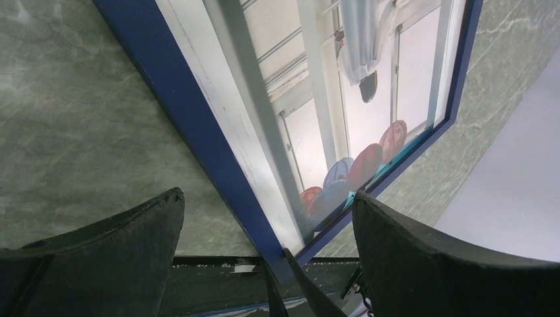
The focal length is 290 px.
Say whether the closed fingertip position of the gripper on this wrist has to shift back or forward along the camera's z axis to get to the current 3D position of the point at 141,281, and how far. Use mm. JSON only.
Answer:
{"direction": "back", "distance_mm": 47}

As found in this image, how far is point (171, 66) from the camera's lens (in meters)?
0.144

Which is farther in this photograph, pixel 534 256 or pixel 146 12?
pixel 534 256

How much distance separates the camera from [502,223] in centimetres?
69.9

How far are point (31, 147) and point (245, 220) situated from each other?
14.4cm

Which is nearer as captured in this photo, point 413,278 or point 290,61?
point 413,278

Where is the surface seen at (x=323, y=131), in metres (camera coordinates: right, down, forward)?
(0.038, -0.025, 0.247)

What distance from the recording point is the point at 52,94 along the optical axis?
0.130 m

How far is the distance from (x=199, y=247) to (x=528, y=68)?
0.746 m

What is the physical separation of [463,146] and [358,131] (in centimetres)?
40.7

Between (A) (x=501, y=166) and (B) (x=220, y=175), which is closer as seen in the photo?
(B) (x=220, y=175)

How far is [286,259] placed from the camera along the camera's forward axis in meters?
0.299

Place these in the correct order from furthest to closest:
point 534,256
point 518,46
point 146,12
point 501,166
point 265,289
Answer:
1. point 501,166
2. point 534,256
3. point 518,46
4. point 265,289
5. point 146,12

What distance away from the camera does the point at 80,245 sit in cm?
7.4

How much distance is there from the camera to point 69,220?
162 mm

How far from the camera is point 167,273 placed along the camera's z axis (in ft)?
0.416

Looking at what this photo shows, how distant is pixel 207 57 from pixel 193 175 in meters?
0.083

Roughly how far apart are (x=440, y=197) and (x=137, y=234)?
2.243 ft

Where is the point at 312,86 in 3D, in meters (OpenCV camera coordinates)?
(0.025, -0.056, 0.215)

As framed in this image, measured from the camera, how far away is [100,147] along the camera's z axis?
0.154 m

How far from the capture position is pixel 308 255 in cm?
32.1

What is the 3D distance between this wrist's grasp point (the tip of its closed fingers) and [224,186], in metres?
0.062

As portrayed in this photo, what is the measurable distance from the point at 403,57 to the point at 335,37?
101 millimetres

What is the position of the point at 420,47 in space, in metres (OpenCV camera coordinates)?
(0.142, -0.113, 0.283)

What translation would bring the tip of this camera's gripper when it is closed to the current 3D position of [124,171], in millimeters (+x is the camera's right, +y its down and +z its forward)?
(-86, -11, 19)

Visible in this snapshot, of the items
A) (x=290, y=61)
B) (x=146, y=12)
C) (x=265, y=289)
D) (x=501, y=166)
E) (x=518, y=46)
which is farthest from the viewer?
(x=501, y=166)

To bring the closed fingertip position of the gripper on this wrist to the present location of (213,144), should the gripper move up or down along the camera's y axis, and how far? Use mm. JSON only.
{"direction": "up", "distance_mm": 28}
